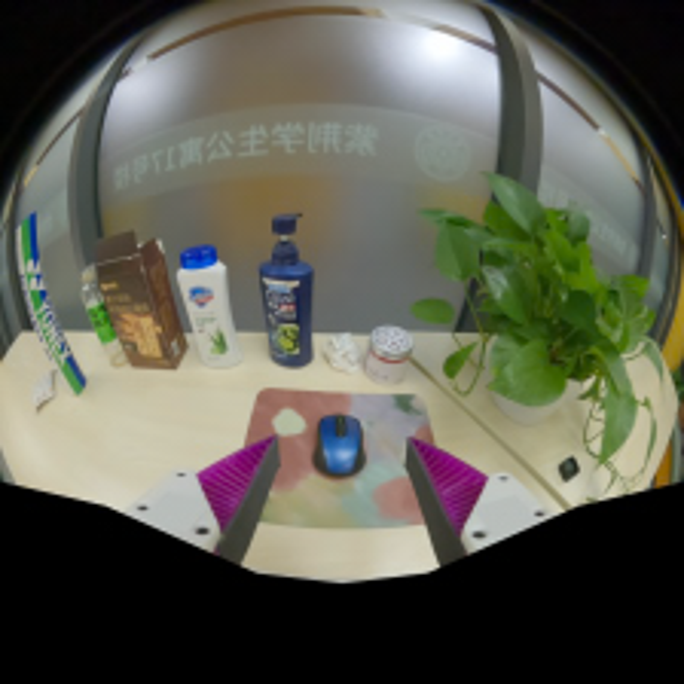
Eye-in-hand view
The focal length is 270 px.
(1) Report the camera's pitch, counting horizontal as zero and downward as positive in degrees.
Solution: about 39°
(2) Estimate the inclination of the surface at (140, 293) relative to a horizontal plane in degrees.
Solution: about 90°
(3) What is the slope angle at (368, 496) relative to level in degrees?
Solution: about 1°
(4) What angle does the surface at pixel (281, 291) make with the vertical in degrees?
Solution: about 3°
